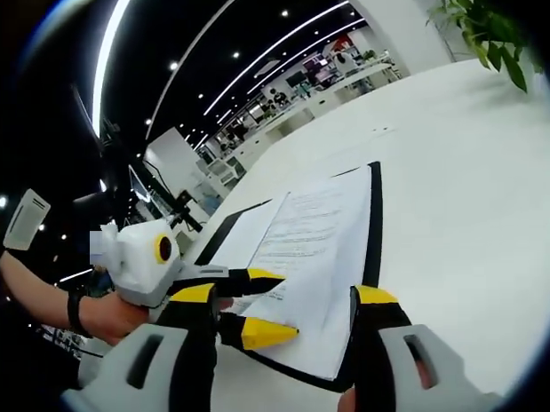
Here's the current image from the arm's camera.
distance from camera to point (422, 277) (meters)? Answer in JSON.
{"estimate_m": 0.114}
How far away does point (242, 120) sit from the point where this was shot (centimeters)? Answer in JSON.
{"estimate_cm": 507.3}
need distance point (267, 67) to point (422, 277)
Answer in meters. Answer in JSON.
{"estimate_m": 6.568}
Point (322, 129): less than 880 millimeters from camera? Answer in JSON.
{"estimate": true}
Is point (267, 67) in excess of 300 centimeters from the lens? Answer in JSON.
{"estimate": true}
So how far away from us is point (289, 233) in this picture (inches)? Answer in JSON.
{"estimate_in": 11.2}
